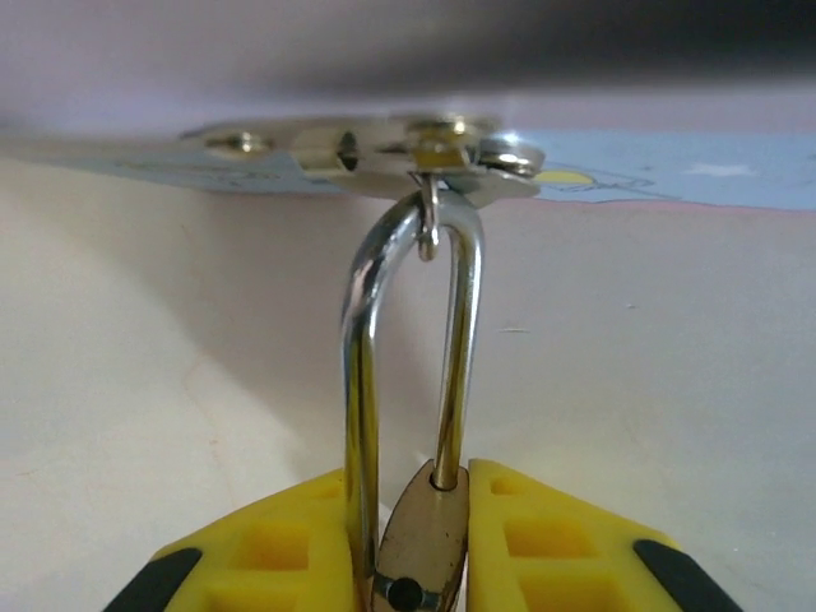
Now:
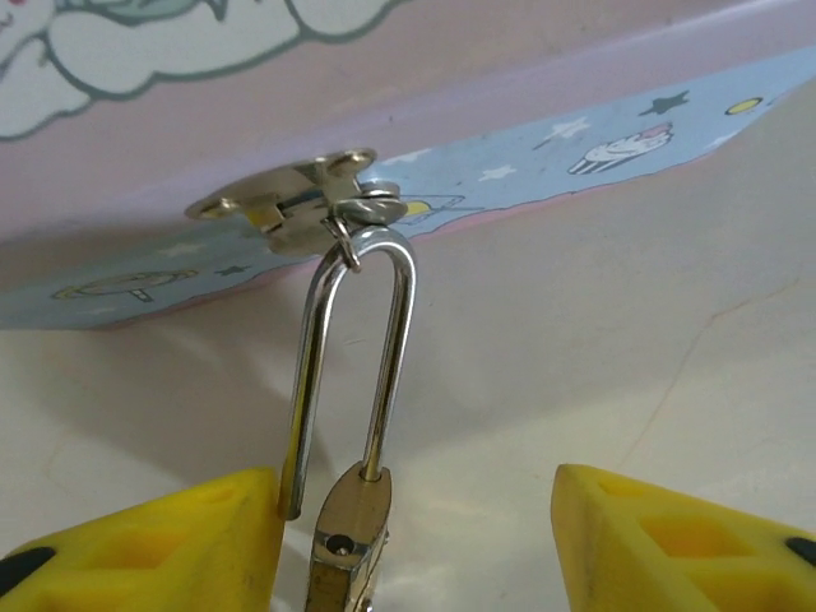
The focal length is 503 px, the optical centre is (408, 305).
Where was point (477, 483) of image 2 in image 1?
hidden
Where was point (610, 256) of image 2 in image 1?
out of view
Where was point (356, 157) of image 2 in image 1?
moved
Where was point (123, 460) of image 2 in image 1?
[251, 392]
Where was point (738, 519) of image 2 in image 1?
on the gripper
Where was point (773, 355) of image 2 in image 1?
out of view
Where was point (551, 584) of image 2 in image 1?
out of view
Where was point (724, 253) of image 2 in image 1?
out of view
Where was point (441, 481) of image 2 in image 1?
hidden
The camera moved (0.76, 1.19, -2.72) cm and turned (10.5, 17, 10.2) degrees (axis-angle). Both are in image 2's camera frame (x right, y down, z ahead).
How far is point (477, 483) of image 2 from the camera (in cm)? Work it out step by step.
Match in image 1: hidden, so can't triangulate
Depth by eye ≈ 11.7 cm
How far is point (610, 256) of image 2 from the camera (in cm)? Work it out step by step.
Match in image 1: out of view, so can't triangulate
Depth by eye ≈ 11.5 cm
